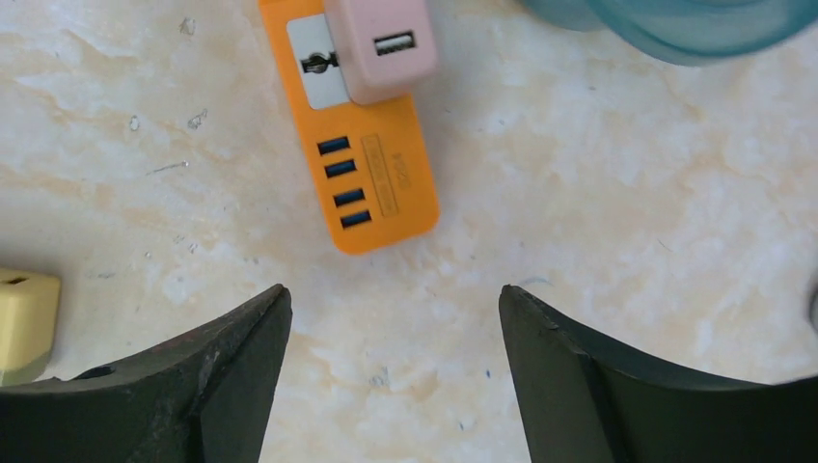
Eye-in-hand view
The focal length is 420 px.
Q1. From the viewpoint of someone standing in front of the camera but facing away from the lens, on which side, right or left, does the yellow adapter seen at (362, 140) sit relative to the yellow plug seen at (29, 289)?
A1. Right

Q2. To move the yellow plug farther from the frame's centre, would a right or left pan of the camera help?
A2. Right

Q3. In image coordinates where y increases downward, which object has the smaller y value: the yellow plug or the yellow adapter?
A3. The yellow adapter

Q4. Rejecting the object shown higher in the frame, which of the yellow adapter or the yellow plug would be chosen?
A4. The yellow plug

